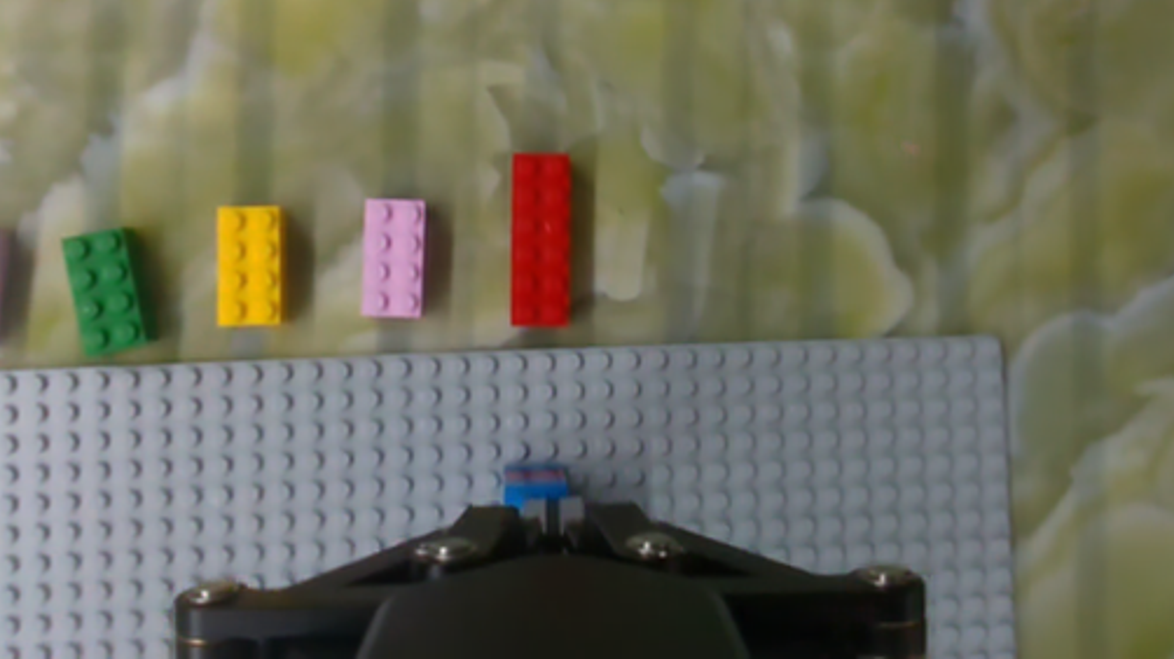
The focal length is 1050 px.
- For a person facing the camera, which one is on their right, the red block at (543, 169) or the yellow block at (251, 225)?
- The yellow block
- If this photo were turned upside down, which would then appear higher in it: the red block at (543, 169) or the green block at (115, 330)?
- The green block
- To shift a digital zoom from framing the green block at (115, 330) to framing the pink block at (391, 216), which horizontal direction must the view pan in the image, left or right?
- Right
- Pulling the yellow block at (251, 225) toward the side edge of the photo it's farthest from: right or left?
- Right
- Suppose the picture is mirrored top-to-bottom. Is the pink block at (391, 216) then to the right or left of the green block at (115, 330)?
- Right
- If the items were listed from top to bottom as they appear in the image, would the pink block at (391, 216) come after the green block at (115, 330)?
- No
